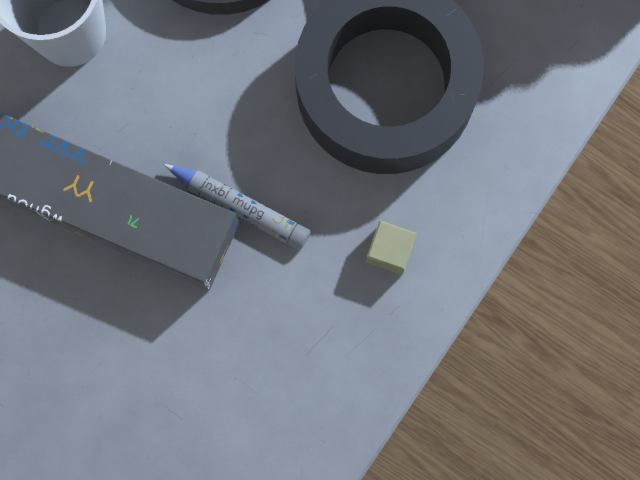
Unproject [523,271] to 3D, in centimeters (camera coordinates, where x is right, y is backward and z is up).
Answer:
(25.0, -178.2, -3.9)

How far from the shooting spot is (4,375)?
2.979 feet

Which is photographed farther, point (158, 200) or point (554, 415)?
point (554, 415)

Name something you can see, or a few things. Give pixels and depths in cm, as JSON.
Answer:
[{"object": "block", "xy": [391, 247], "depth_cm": 89.4}]

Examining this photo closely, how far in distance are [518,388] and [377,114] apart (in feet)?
2.92

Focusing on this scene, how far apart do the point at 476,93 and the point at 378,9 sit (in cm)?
8.1

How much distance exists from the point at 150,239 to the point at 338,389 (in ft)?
0.49

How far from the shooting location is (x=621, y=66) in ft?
3.07

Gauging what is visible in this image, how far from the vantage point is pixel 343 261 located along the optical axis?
0.92 m

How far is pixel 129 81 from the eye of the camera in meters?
0.94

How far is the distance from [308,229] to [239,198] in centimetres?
4.7

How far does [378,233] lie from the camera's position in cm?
89.6

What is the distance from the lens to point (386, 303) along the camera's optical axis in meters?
0.91

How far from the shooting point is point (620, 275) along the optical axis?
1.78 m

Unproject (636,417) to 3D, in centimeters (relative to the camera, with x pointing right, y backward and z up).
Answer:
(38.2, -175.4, -21.4)

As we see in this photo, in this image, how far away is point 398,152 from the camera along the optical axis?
880mm
